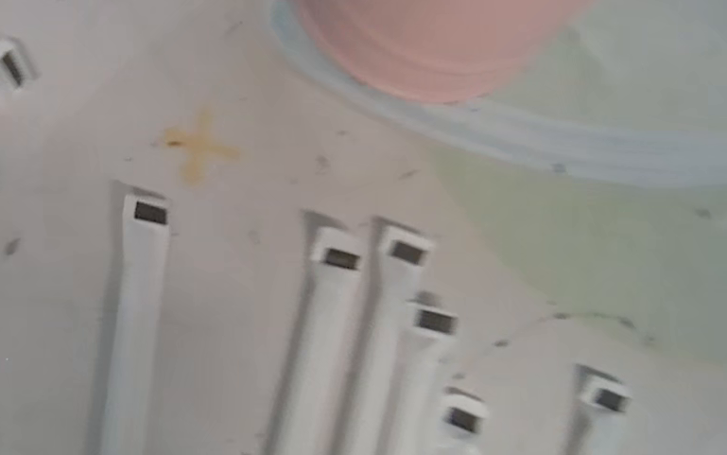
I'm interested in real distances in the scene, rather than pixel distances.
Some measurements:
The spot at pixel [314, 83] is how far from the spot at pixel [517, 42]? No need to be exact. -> 0.06 m
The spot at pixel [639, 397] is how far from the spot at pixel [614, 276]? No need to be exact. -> 0.03 m
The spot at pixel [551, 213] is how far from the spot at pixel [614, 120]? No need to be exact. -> 0.04 m
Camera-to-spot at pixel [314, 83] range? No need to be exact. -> 0.21 m
